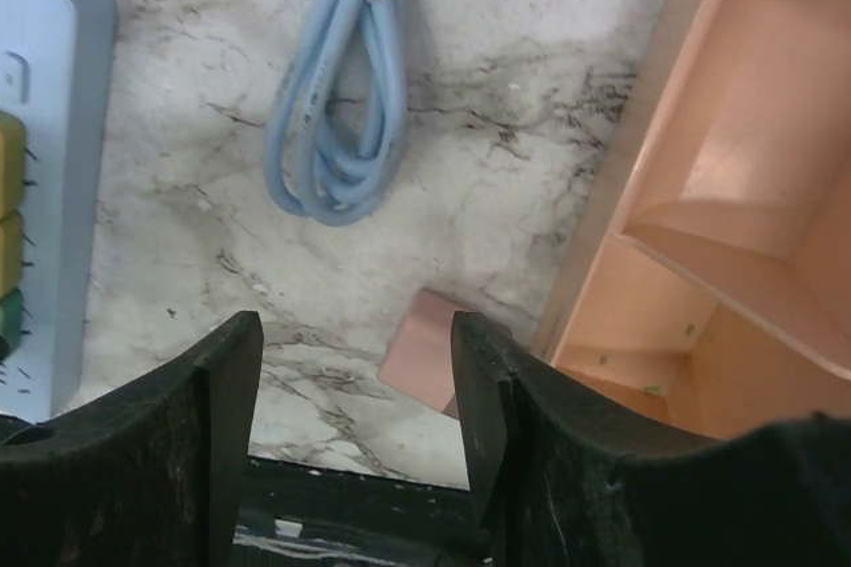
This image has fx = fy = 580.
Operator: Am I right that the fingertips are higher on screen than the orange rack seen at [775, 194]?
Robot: No.
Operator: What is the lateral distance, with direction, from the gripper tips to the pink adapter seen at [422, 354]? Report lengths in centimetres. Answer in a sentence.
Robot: Compared with the fingertips, the pink adapter seen at [422, 354] sits off to the side by 2.3 cm to the right.
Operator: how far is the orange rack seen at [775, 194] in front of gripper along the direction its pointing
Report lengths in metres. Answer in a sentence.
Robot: The forward offset of the orange rack seen at [775, 194] from the gripper's fingertips along the gripper's pointing direction is 0.045 m.
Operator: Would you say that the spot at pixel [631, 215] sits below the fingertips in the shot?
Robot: No.
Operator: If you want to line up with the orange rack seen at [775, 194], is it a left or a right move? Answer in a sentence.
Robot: Relative to the gripper, the orange rack seen at [775, 194] is on the right.
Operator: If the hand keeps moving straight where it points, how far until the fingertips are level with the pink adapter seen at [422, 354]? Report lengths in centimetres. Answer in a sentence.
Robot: Along the gripper's pointing direction, the pink adapter seen at [422, 354] lies ahead of the fingertips by 3.7 cm.
